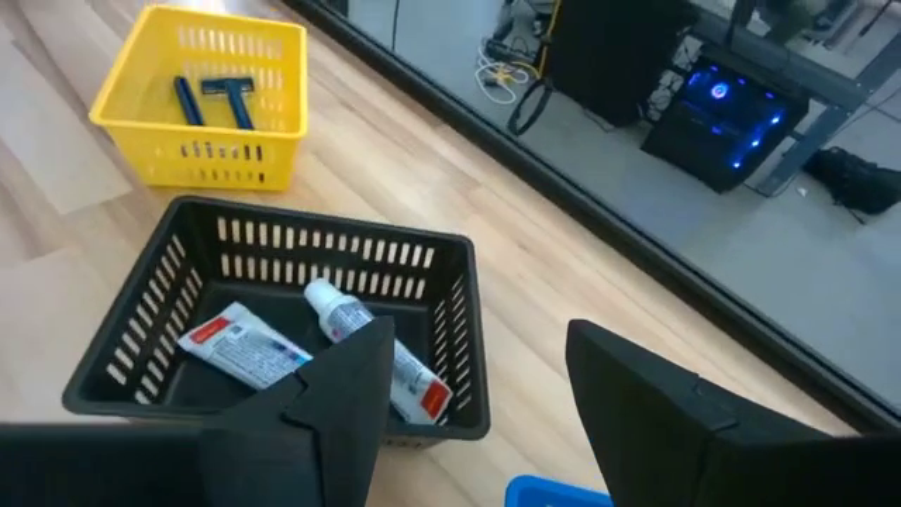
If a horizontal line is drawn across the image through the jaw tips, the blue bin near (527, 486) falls below it.
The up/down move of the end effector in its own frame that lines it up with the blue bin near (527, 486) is 0.09m down.
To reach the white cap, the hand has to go left.
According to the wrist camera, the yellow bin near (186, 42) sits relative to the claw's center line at 0.09m up.
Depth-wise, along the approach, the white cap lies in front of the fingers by 0.13m.
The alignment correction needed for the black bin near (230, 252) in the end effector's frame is 0.13m left and 0.03m down.
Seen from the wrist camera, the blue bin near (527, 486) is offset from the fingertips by 0.02m right.
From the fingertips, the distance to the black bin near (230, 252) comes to 0.19m.
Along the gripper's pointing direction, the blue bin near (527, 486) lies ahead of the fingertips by 0.03m.
